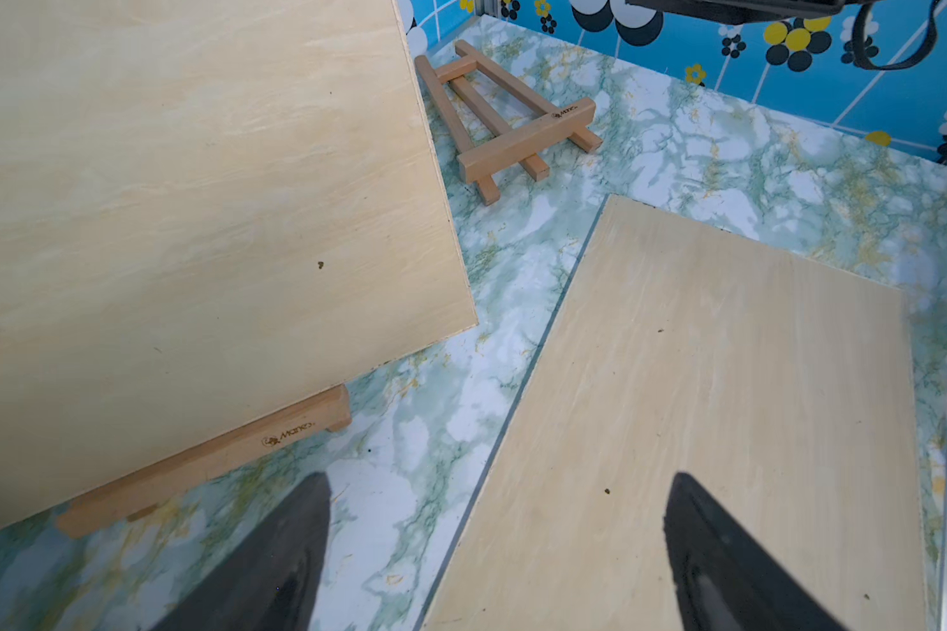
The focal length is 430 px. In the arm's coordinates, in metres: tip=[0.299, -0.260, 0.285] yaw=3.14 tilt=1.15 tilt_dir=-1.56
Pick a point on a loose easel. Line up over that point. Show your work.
Loose easel: pixel (524, 137)
Where the gripper would land: (505, 582)
Offset right in the image ≈ 0.036 m
Offset up in the image ≈ 0.395 m
Image right, in the arm's axes = (cos(yaw), sin(yaw)) = (cos(3.14), sin(3.14)) = (-1.000, 0.002)
Image up, in the arm's axes = (-sin(yaw), cos(yaw)) = (-0.002, -1.000)
Move = offset right × image right + offset up × image up = 0.036 × (-1.000, 0.002) + 0.395 × (-0.002, -1.000) = (-0.037, -0.395) m
New position = tip + move = (0.299, -0.260) + (-0.037, -0.395) = (0.262, -0.655) m
Length of the move = √((-0.037)² + (-0.395)²) = 0.397 m
Lined up already (within 0.02 m)? 0.397 ≥ 0.02, so no
